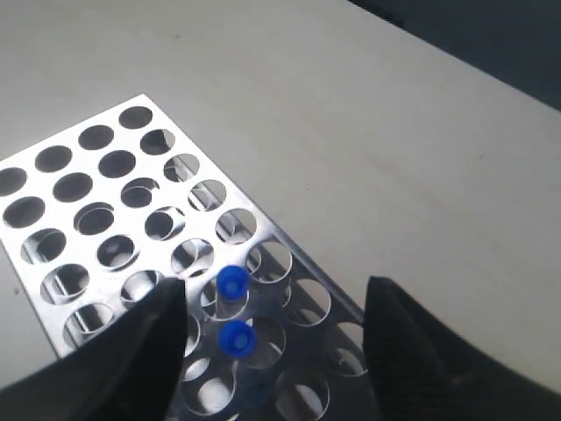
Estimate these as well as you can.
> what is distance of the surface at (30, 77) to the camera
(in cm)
Estimated at 43.8 centimetres.
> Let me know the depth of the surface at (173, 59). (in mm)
The surface at (173, 59) sits about 455 millimetres away.
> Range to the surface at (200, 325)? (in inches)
Roughly 7.4 inches.
